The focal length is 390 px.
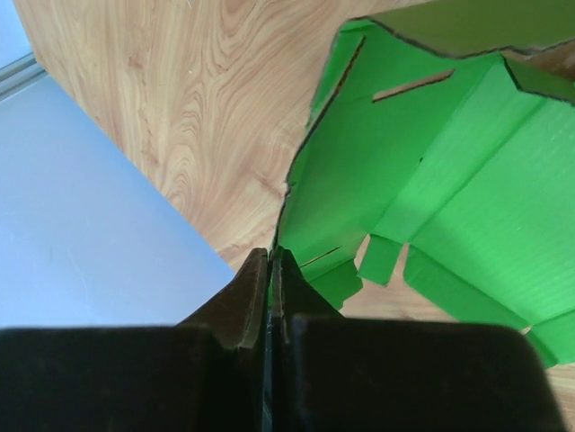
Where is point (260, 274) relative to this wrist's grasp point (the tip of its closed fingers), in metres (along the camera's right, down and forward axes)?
(0.005, 0.000, -0.036)

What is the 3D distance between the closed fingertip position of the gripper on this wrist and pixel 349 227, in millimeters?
69

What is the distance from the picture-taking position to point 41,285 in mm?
588

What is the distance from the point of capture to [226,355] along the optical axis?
42 millimetres

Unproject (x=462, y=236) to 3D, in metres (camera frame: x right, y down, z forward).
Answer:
(0.091, 0.011, 0.206)

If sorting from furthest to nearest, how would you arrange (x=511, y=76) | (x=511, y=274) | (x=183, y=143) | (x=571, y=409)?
1. (x=183, y=143)
2. (x=571, y=409)
3. (x=511, y=274)
4. (x=511, y=76)

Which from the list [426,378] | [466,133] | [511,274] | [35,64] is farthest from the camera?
[35,64]

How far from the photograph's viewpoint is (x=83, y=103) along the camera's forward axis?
592mm

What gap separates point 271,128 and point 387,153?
0.142 m

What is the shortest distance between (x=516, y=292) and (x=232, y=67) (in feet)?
0.731

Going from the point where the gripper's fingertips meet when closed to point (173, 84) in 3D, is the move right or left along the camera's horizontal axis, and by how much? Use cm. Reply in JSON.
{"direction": "left", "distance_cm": 9.0}

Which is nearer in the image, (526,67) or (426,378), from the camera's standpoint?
(426,378)

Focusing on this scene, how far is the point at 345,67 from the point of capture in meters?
0.104

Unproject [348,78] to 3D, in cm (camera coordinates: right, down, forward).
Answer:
(1.7, -3.8, 10.8)

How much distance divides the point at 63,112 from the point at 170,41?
46.9 centimetres

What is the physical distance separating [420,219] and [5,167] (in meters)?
0.669

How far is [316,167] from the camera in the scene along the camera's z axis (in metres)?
0.136

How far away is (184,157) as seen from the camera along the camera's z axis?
17.63 inches

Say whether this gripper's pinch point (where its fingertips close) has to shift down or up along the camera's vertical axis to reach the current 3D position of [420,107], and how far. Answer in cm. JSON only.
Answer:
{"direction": "up", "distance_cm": 5.7}

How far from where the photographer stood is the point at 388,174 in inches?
6.99

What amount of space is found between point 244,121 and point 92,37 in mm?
228

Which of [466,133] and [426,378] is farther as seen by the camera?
[466,133]

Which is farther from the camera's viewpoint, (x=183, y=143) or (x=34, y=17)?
(x=34, y=17)

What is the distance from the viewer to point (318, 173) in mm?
139

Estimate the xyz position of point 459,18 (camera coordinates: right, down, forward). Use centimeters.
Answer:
(4.9, -5.6, 11.0)

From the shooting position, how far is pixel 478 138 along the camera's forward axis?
6.53 inches

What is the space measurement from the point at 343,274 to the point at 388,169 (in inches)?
3.31
